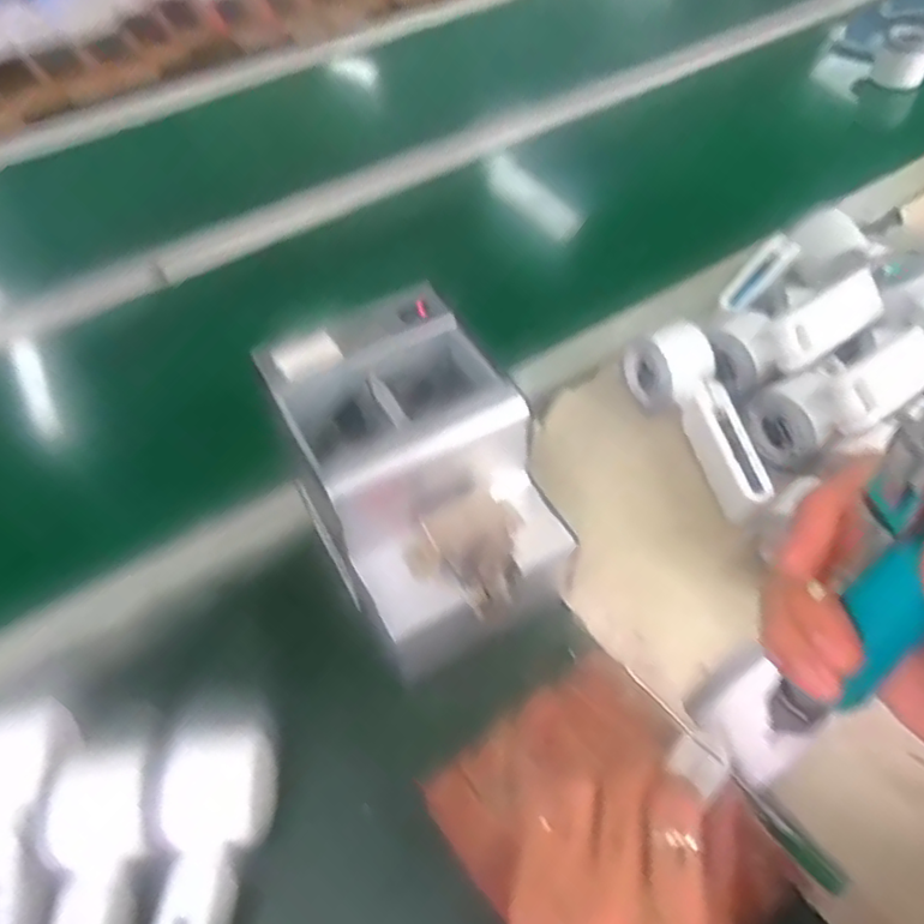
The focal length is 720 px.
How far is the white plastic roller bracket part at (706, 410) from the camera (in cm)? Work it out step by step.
Edge pixels: (653, 333), (746, 521)
Actual size ≈ 15.6 cm
Size in pixels = √((746 − 653)² + (521 − 333)²) = 210 px
Distance from the camera = focal length × actual size / size in pixels = 720 × 15.6 / 210 = 53.5 cm
